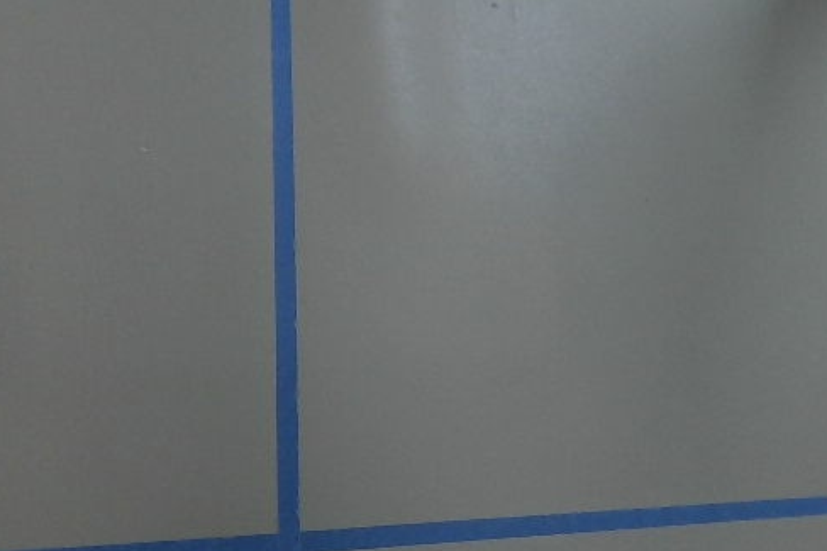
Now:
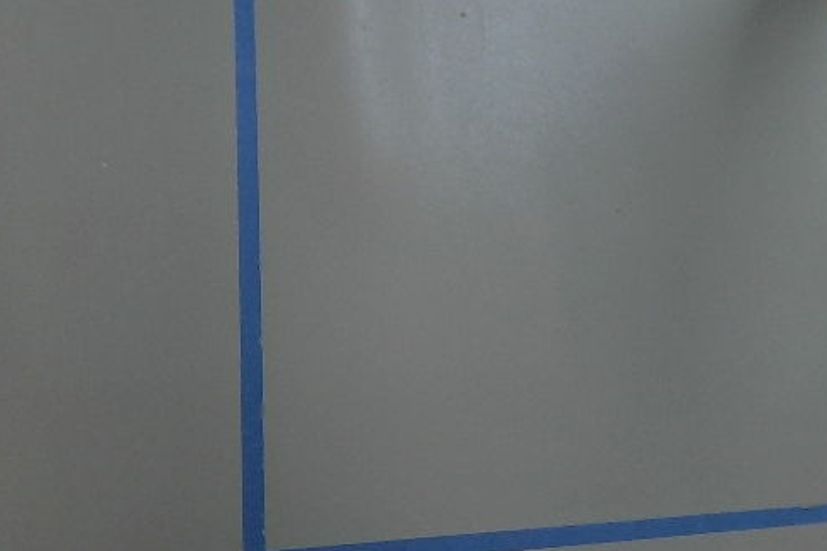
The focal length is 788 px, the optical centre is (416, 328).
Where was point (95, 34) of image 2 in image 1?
[135, 21]
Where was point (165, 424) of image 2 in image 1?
[202, 405]
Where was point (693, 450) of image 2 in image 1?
[720, 438]
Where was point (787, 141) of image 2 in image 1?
[813, 134]
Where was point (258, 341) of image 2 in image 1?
[293, 325]
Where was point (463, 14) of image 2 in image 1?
[494, 5]
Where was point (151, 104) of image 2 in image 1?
[189, 90]
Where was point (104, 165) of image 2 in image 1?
[143, 150]
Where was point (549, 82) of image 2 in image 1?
[579, 73]
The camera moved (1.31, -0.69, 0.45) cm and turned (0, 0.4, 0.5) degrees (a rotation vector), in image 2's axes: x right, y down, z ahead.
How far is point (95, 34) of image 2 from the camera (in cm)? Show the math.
Match in image 1: (135, 21)
Lens distortion: small
Without the rotation = (135, 21) rotated by (0, -0.4, -0.5) degrees = (126, 23)
Parallax in x = 126 - 95 = 31 px
Pixels from centre = 126 - 416 = -290 px
Depth = (focal length · move right - pixels from centre · move ahead) / parallax = (788 · 1.31 - (-290) · 0.45) / 31 = (1032.28 - (-130.5)) / 31 = 1162.78 / 31 = 37.5 cm
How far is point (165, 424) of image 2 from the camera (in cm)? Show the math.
Match in image 1: (202, 405)
Lens distortion: small
Without the rotation = (202, 405) rotated by (0, -0.4, -0.5) degrees = (197, 407)
Parallax in x = 197 - 165 = 32 px
Pixels from centre = 197 - 416 = -219 px
Depth = (focal length · move right - pixels from centre · move ahead) / parallax = (788 · 1.31 - (-219) · 0.45) / 32 = (1032.28 - (-98.55)) / 32 = 1130.83 / 32 = 35.3 cm
